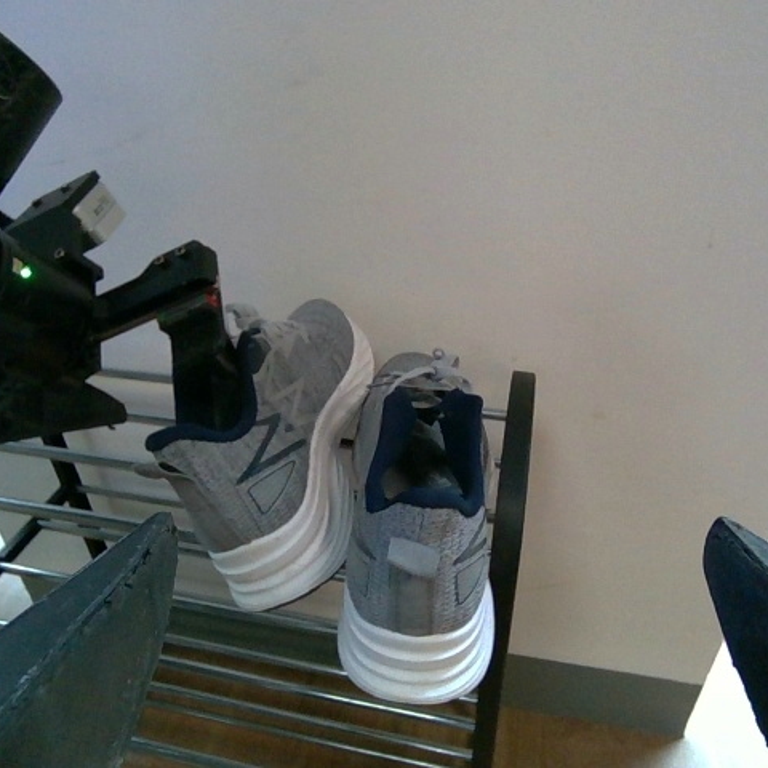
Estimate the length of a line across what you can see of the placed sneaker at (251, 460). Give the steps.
Real size ≈ 14.8 cm
Opposite edges: (232, 596), (271, 322)
Size in pixels = √((271 - 232)² + (596 - 322)²) = 277 px
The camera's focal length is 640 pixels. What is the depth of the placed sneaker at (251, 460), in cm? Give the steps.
Depth = focal length · real size / size in pixels = 640 · 14.8 / 277 = 34.2 cm
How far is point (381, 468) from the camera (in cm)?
32.9
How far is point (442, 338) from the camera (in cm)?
55.3
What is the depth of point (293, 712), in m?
0.851
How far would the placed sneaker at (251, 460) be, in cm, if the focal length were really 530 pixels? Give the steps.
Depth = focal length · real size / size in pixels = 530 · 14.8 / 277 = 28.3 cm
